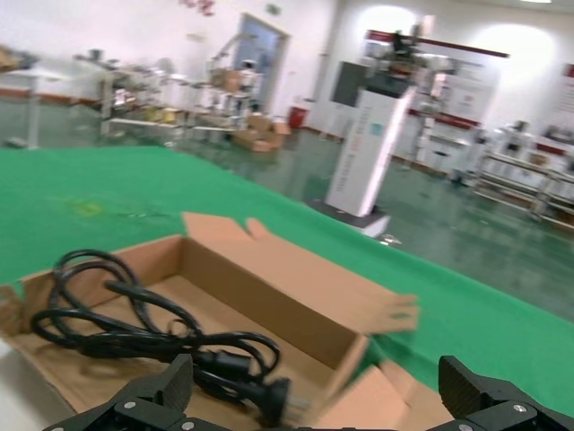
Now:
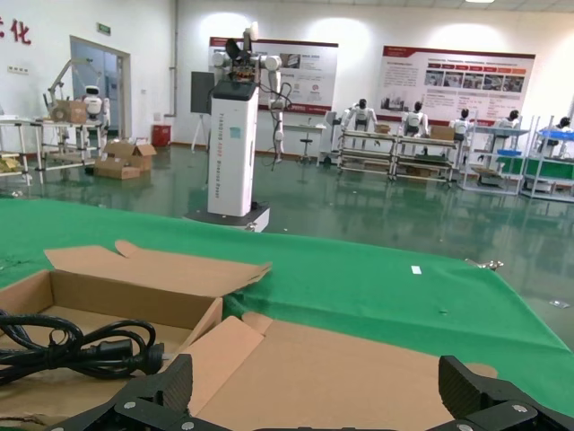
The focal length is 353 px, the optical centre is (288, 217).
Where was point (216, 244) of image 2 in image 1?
[348, 251]
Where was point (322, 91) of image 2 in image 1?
[474, 104]
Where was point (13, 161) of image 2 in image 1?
[171, 115]
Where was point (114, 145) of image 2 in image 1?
[254, 118]
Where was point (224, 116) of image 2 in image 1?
[371, 110]
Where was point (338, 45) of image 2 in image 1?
[509, 56]
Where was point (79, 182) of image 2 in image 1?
[217, 145]
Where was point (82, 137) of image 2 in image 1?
[229, 105]
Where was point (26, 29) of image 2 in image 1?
[210, 2]
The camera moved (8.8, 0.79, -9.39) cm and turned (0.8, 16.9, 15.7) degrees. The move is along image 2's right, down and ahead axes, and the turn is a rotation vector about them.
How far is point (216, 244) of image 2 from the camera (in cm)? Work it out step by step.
Same point in image 1: (348, 251)
Lens distortion: small
Without the rotation = (348, 251) rotated by (-0.8, -16.9, -15.7) degrees = (252, 252)
Disparity in x = 252 - 216 = 36 px
Pixels from centre = 252 - 288 = -36 px
Depth = (focal length * move right - pixels from centre * move ahead) / disparity = (353 * 8.8 - (-36) * (-9.39)) / 36 = (3106.4 - 338.04) / 36 = 2768.36 / 36 = 76.9 cm
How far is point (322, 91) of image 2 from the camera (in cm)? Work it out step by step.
Same point in image 1: (474, 104)
Lens distortion: small
Without the rotation = (474, 104) rotated by (-0.8, -16.9, -15.7) degrees = (324, 91)
Disparity in x = 324 - 322 = 2 px, too small to triangulate
Estimated depth ≈ 637.5 cm
